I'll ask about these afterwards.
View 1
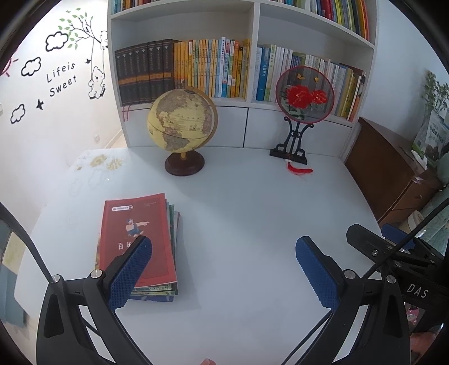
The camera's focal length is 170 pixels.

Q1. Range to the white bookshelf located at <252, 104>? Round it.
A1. Around 21 in.

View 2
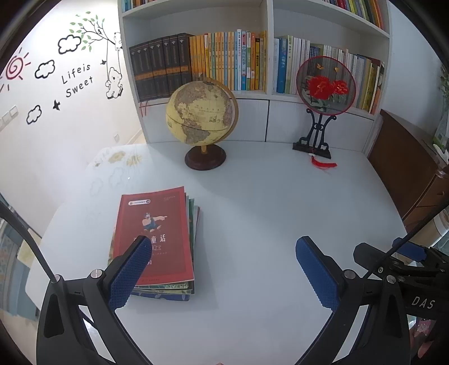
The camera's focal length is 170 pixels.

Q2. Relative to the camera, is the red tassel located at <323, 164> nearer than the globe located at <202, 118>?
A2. No.

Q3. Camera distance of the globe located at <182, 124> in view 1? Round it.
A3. Around 15 in.

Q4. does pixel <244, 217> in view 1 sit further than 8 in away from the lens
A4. Yes.

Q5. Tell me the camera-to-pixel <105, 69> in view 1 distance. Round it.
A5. Around 51 in.

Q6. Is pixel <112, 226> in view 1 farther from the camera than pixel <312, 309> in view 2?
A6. Yes.

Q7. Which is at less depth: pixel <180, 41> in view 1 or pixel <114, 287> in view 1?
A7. Pixel <114, 287> in view 1.

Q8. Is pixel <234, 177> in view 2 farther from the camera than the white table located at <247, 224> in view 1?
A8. Yes.

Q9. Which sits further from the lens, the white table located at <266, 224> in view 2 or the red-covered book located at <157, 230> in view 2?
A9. The white table.

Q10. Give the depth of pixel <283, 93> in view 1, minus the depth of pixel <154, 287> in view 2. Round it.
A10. 9 in.

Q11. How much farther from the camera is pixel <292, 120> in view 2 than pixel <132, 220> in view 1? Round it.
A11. 8 in.

